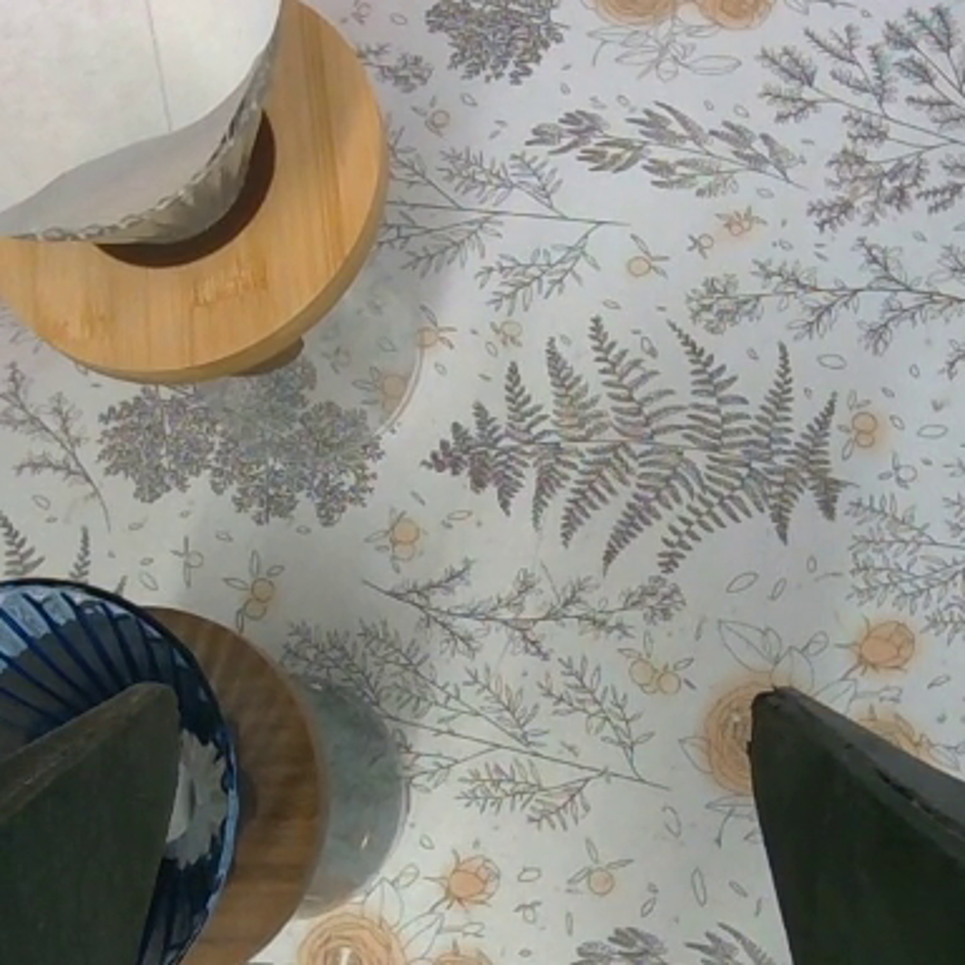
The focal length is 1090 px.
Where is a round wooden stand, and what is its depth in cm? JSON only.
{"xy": [172, 315], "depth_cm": 29.3}
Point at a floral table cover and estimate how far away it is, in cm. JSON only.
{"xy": [956, 285], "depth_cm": 41.0}
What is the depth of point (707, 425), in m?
0.414
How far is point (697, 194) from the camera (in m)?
0.431
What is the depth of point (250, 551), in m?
0.432
